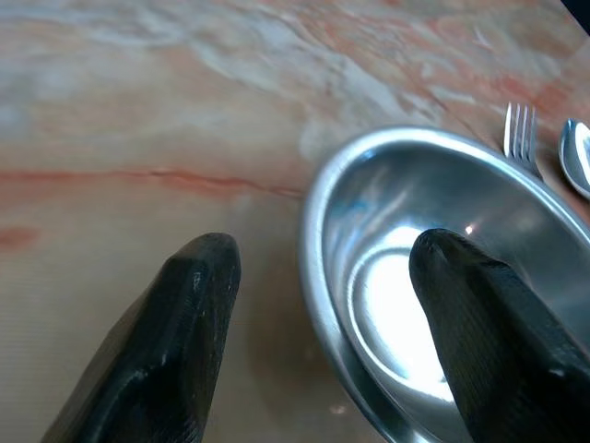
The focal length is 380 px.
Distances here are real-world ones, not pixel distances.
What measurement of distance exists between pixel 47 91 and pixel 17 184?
51mm

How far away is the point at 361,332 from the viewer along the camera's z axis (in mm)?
139

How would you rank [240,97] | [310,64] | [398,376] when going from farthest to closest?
1. [310,64]
2. [240,97]
3. [398,376]

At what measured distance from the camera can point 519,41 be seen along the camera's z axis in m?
0.352

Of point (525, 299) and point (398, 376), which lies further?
point (398, 376)

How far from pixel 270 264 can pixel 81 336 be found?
6.4cm

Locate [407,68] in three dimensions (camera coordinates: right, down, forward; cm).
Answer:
(7.6, -10.6, 25.9)

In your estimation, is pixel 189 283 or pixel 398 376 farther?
pixel 398 376

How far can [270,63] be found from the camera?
0.216 m

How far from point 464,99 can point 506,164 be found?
12.4 cm

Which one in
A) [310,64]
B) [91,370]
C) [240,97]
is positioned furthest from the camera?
[310,64]

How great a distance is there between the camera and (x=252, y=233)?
5.72 inches

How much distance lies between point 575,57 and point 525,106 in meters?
0.163

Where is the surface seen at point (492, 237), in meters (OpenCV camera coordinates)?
(0.084, 0.007, 0.161)

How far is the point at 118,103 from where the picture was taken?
0.167m

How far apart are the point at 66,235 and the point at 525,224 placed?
175mm

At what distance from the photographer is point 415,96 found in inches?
9.45

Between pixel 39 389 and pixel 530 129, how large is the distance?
28.9 cm

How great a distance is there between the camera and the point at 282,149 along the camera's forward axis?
0.177 meters

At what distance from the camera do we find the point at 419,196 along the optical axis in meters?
0.158

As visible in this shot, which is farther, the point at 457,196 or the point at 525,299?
the point at 457,196

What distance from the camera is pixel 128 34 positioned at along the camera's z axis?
7.73 inches

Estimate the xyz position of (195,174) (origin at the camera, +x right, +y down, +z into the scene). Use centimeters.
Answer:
(-4.3, -1.9, 15.6)
